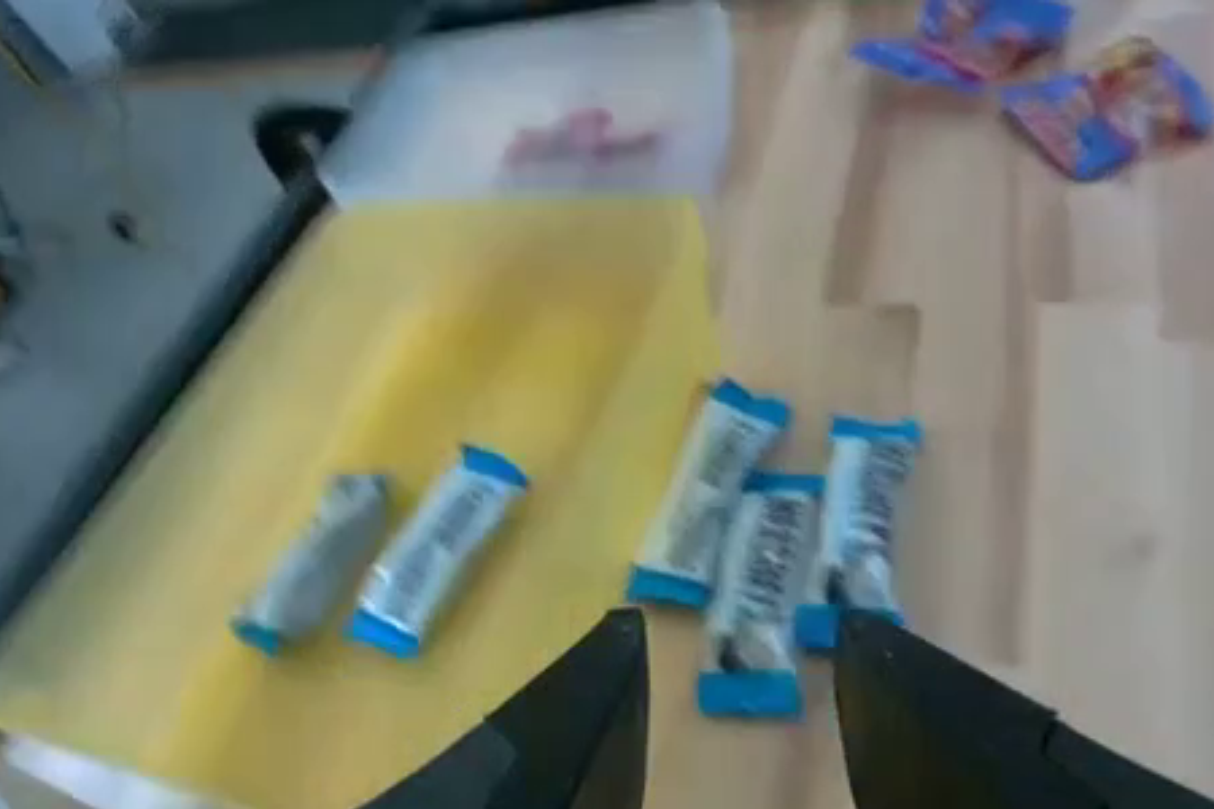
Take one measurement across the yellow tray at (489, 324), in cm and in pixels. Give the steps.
Physical span: about 27.7 cm
Edge pixels: (183, 783), (628, 199)
Apparent span = sqrt((628 - 183)^2 + (783 - 199)^2) = 734 px
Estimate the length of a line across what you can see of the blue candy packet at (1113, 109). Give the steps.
Physical span: about 7.7 cm
Edge pixels: (1034, 142), (1194, 77)
Apparent span = sqrt((1194 - 1034)^2 + (142 - 77)^2) = 173 px
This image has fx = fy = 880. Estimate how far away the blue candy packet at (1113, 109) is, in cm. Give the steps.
Depth = focal length * physical span / apparent span = 880 * 7.7 / 173 = 39.2 cm
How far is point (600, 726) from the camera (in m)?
0.074
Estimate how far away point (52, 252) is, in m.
2.598
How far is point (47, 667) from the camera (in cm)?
30.1
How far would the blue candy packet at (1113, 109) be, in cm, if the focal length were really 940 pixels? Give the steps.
Depth = focal length * physical span / apparent span = 940 * 7.7 / 173 = 41.8 cm
